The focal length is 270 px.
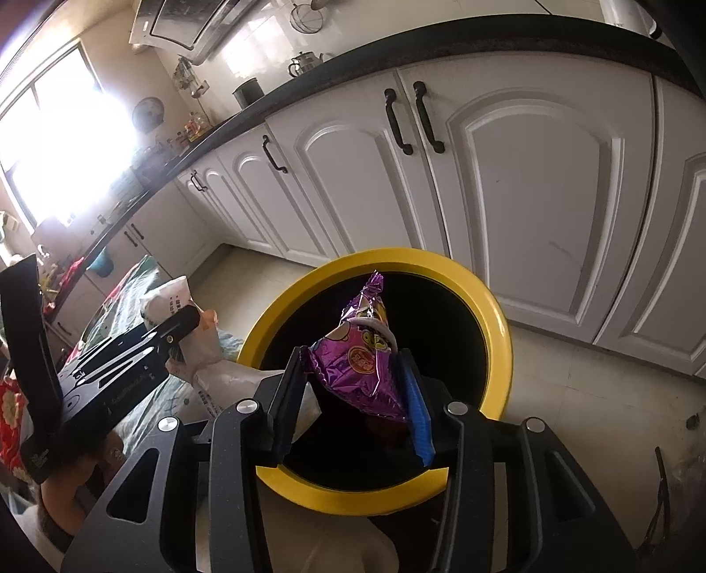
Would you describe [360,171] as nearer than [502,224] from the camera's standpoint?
No

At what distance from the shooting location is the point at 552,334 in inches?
23.43

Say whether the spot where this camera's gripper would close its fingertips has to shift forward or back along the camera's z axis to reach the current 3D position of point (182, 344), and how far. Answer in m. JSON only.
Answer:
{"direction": "forward", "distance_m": 0.044}

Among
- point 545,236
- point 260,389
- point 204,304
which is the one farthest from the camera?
point 204,304

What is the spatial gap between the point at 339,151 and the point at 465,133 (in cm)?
28.7

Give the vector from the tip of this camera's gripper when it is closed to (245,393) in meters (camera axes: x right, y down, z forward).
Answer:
(-0.069, 0.030, 0.026)

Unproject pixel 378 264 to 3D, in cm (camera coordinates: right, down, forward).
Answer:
(3.2, -2.9, 31.1)

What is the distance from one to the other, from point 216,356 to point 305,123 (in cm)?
53.6

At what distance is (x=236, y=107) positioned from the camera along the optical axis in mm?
1361

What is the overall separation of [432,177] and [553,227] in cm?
24.1

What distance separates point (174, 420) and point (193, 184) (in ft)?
5.038

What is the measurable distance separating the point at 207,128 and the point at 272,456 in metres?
2.138

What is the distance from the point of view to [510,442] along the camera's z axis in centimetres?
6.3

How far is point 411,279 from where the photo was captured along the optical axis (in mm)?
300

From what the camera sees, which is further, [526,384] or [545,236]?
[526,384]

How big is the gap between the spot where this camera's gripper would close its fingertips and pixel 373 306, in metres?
0.030

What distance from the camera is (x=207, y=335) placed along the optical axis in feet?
0.628

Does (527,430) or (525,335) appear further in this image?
(525,335)

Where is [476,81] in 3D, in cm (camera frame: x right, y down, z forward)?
(17.5, -29.0, 26.3)

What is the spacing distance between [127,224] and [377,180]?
1.585 m

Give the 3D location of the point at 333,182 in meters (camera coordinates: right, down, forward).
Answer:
(-0.043, -0.264, 0.630)

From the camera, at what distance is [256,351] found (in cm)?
29.0

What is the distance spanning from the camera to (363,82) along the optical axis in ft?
1.194

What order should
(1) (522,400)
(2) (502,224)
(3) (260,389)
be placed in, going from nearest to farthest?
1. (3) (260,389)
2. (2) (502,224)
3. (1) (522,400)

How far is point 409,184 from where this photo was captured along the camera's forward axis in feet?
1.640

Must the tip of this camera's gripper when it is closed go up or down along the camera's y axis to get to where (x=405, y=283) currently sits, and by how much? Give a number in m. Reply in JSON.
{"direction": "up", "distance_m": 0.043}

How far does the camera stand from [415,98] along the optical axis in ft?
1.125
